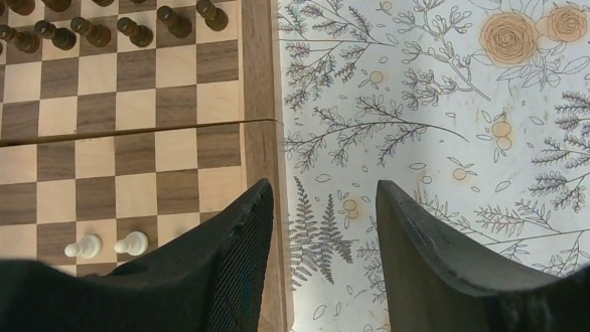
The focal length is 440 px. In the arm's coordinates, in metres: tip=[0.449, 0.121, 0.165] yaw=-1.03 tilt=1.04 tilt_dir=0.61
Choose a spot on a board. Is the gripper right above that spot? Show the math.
Board: pixel (7, 202)
Where the gripper would land: (358, 200)
Gap right in the image: about -0.252 m
Gap up in the image: about 0.000 m
Image right, in the arm's axes = (cos(yaw), sin(yaw)) = (cos(-1.03), sin(-1.03)) = (0.515, -0.857)
Image up, in the arm's axes = (-sin(yaw), cos(yaw)) = (0.857, 0.515)
Move = gap right * image right + gap up * image up = -0.252 * (0.515, -0.857) + 0.000 * (0.857, 0.515) = (-0.130, 0.216) m
Target = tip + move = (0.449, 0.121) + (-0.130, 0.216) = (0.319, 0.337) m
Distance to move = sqrt((-0.130)^2 + 0.216^2) = 0.252 m
Lined up (within 0.02 m)? 0.252 >= 0.02, so no
